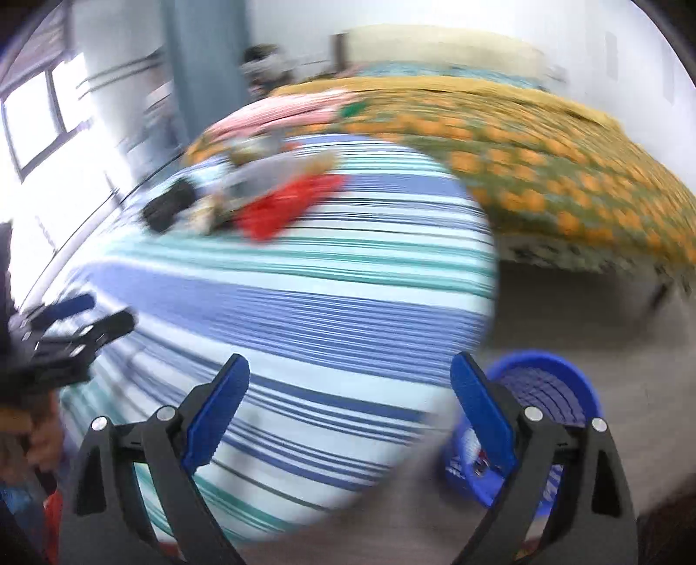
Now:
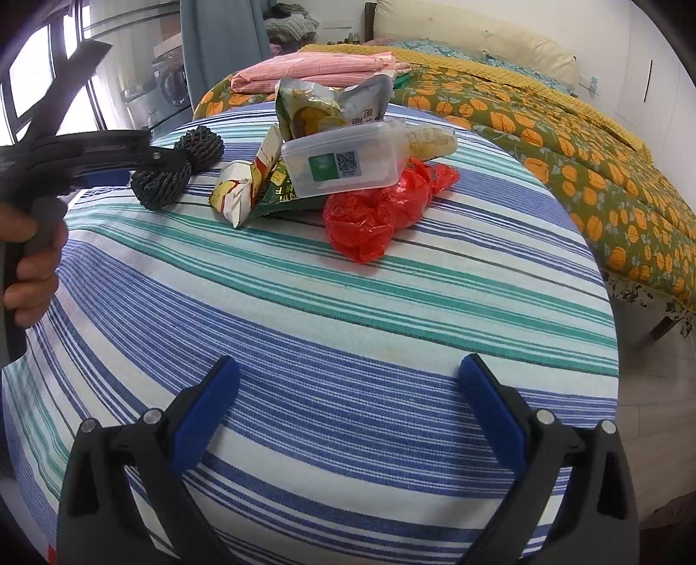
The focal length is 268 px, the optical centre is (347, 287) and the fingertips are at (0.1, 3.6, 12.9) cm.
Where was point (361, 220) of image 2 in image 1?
[260, 217]
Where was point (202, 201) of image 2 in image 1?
[185, 223]
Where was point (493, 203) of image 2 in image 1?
[378, 192]
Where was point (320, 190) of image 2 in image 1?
[242, 203]
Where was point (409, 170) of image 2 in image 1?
[294, 183]
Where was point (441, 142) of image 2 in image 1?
[323, 160]
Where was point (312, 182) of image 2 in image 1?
[237, 199]
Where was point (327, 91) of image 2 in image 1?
[258, 142]
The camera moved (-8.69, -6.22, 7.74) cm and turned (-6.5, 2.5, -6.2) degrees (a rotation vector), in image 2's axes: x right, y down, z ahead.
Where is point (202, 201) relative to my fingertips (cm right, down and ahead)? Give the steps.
Same point in image 1: (185, 223)
Lens distortion: too large to triangulate
Estimated depth ≈ 19.5 cm
Right of the camera ≈ -12.3 cm
Down from the camera ≈ -7.3 cm
From the fingertips = (right, down, depth) − fingertips = (-12.3, -7.3, 19.5) − (0.1, 3.6, 12.9) = (-12.4, -10.9, 6.6) cm
Would the fingertips close on that exact spot? no
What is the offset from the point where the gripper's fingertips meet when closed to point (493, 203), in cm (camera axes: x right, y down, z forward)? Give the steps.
Same point in image 1: (378, 192)
Lens distortion: too large to triangulate
Estimated depth ≈ 18.9 cm
Right of the camera ≈ 12.0 cm
Down from the camera ≈ -6.9 cm
From the fingertips = (right, down, depth) − fingertips = (12.0, -6.9, 18.9) − (0.1, 3.6, 12.9) = (11.9, -10.5, 6.0) cm
Would the fingertips close on that exact spot? no
